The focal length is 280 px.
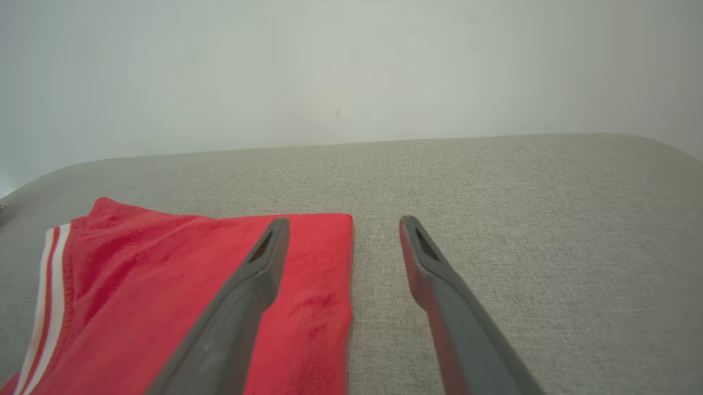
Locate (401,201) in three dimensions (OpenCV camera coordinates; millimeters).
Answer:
(47, 4, 262)

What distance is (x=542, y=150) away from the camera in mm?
331

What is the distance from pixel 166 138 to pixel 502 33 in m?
0.704

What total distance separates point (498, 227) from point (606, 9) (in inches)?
17.09

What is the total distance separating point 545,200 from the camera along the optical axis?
0.801ft

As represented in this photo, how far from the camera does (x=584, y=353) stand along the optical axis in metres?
0.139

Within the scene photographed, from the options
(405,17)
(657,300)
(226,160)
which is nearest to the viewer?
(657,300)

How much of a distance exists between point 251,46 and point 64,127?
0.570m

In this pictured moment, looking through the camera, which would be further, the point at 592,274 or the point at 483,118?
the point at 483,118

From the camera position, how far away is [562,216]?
0.226 meters

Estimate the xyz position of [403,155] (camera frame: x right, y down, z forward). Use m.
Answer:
(0.064, -0.053, 0.349)

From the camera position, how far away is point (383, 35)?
1.540 ft

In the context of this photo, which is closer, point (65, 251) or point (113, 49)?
point (65, 251)

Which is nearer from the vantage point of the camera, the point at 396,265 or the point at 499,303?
the point at 499,303

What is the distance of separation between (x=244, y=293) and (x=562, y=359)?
6.65 inches

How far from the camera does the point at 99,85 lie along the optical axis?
0.597 metres

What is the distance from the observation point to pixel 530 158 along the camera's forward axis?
0.314 meters

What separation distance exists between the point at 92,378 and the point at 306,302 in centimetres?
12.4

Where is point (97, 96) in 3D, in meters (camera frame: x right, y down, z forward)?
(-0.564, -0.225, 0.614)

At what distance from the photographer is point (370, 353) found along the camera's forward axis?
154 mm

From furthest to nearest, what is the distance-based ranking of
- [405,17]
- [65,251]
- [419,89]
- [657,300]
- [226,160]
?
1. [419,89]
2. [405,17]
3. [226,160]
4. [65,251]
5. [657,300]

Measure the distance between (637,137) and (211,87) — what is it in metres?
0.706

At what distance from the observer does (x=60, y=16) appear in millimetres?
530
